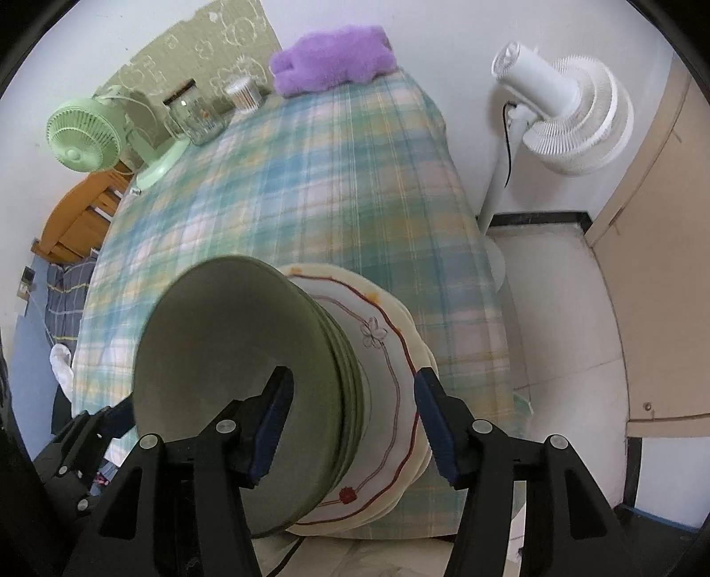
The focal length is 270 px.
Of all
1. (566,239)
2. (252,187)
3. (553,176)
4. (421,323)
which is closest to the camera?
(421,323)

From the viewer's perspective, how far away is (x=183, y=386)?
13.0cm

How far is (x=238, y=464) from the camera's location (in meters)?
0.063

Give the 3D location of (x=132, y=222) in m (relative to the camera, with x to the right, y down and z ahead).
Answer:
(-0.452, -0.168, 0.407)

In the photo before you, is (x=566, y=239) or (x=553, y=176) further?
(x=566, y=239)

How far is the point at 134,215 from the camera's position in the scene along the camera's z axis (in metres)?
0.414

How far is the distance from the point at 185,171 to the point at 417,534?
625mm

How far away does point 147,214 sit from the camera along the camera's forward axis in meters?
0.394

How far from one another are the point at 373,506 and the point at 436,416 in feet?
0.322

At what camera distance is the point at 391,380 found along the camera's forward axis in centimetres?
15.9

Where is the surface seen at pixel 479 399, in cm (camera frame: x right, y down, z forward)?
(9.7, 7.4, 18.6)

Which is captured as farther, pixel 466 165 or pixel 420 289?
pixel 466 165

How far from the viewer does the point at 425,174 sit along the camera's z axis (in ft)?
0.883

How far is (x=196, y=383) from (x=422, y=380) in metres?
0.123

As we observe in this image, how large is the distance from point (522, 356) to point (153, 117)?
4.387ft

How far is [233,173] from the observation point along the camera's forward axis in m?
0.353

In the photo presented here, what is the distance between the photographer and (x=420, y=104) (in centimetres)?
32.3

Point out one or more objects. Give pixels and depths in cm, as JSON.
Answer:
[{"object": "stacked floral plates", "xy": [391, 400], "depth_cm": 15.5}]
